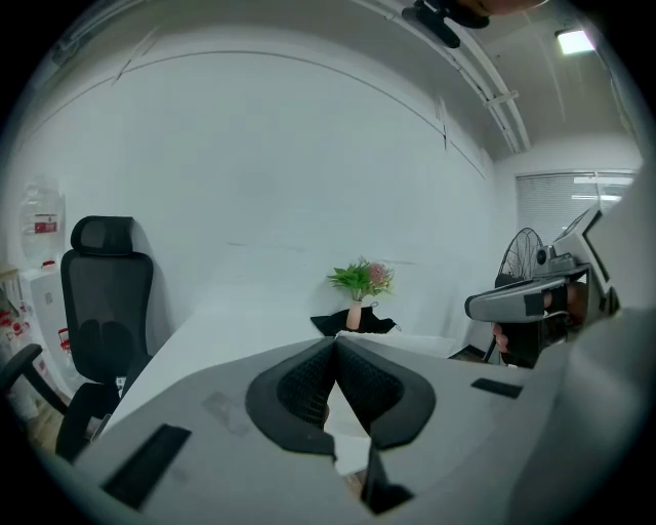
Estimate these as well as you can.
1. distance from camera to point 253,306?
23.6 inches
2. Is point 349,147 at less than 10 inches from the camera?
no
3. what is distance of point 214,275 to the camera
20.9 inches
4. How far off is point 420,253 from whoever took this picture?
35.0 inches
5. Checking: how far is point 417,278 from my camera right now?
35.7 inches
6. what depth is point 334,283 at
28.1 inches
